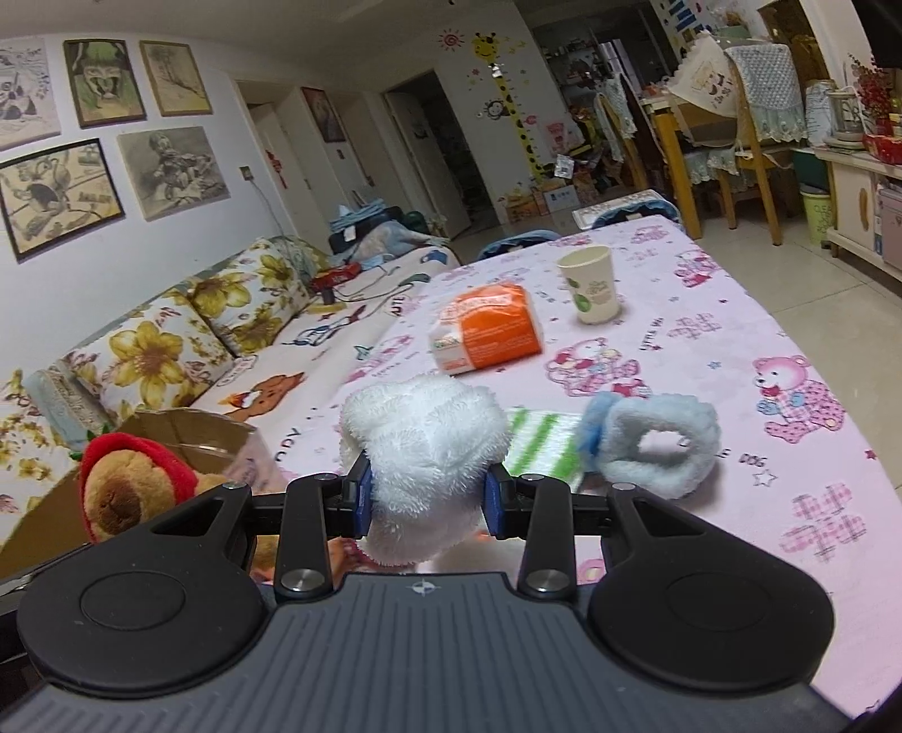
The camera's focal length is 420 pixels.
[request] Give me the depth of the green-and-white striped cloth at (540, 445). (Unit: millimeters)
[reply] 284 mm
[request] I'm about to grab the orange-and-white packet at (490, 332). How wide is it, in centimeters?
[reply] 11 cm
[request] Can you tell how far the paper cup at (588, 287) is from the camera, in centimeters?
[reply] 41 cm
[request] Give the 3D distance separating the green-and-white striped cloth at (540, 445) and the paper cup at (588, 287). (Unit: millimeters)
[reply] 202 mm
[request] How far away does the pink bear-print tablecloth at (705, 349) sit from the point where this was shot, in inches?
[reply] 11 in
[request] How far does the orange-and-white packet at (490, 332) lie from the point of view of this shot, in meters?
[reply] 0.42 m
